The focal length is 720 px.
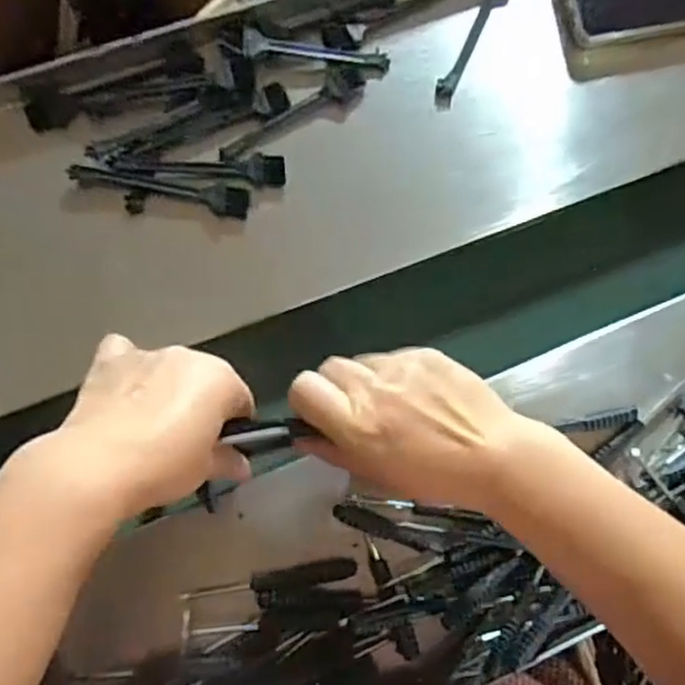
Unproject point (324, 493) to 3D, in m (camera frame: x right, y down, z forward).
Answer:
(-0.012, 0.101, 0.467)

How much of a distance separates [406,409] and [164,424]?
12.2 cm

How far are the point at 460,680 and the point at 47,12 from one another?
910 millimetres

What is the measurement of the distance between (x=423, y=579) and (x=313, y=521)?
82mm

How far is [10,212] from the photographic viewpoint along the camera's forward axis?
0.494m

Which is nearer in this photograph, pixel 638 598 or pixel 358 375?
pixel 638 598

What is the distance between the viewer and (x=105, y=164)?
48.3 cm

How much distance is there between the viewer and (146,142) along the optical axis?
0.497 m

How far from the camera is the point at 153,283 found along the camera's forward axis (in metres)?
0.497

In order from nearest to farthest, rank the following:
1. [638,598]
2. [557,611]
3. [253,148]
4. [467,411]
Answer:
1. [638,598]
2. [467,411]
3. [557,611]
4. [253,148]

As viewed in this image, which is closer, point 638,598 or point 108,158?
point 638,598

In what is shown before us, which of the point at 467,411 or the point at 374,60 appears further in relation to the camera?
the point at 374,60

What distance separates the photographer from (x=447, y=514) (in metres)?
0.464

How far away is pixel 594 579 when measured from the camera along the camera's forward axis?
1.155 feet

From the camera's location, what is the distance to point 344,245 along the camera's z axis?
598 millimetres

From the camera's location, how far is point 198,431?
0.372m

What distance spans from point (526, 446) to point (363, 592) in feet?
0.520

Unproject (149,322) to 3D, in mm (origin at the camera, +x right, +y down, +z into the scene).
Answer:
(-128, -10, 502)

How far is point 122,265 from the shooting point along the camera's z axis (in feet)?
1.625

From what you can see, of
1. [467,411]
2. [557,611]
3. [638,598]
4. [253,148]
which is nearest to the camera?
[638,598]

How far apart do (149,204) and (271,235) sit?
8.0 cm

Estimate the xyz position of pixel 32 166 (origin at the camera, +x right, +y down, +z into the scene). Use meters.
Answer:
(-0.196, -0.108, 0.496)

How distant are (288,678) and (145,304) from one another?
262 mm
